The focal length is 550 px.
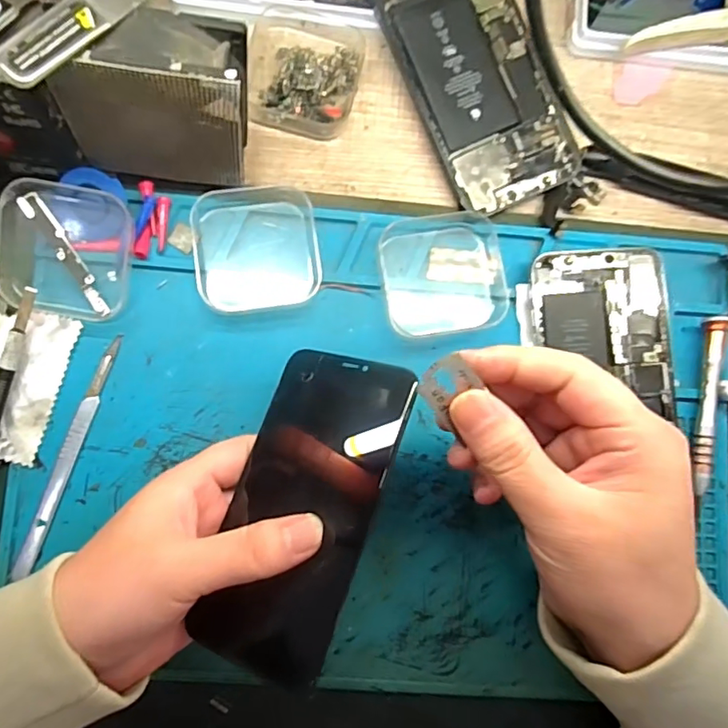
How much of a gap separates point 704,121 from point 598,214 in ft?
0.291

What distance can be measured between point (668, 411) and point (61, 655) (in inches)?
12.04

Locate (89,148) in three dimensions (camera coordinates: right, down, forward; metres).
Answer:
(-0.136, -0.106, 0.263)

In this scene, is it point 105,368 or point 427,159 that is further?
point 427,159

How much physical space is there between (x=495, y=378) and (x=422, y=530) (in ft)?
0.337

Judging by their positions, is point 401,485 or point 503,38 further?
point 503,38

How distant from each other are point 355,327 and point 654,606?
178 millimetres

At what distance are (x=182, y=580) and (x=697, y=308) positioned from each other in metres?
0.309

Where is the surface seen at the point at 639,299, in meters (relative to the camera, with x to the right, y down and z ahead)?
(0.144, -0.033, 0.316)

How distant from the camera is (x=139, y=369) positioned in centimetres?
27.4

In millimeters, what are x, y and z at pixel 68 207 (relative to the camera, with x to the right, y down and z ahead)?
(-150, -79, 267)

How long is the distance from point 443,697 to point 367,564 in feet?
0.248

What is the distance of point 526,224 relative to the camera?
325 mm

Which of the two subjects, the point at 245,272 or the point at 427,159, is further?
the point at 427,159

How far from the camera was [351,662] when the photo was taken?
0.878ft

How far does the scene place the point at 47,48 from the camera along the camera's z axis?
0.202m

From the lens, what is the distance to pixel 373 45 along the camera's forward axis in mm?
330

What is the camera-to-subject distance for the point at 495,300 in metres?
0.309

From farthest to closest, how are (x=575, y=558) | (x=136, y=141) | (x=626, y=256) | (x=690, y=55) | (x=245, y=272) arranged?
(x=690, y=55)
(x=626, y=256)
(x=245, y=272)
(x=136, y=141)
(x=575, y=558)

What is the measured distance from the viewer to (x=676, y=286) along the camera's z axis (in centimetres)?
33.2

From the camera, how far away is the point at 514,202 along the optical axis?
324mm

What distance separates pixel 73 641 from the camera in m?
0.179

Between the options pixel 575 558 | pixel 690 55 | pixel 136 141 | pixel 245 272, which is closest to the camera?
pixel 575 558
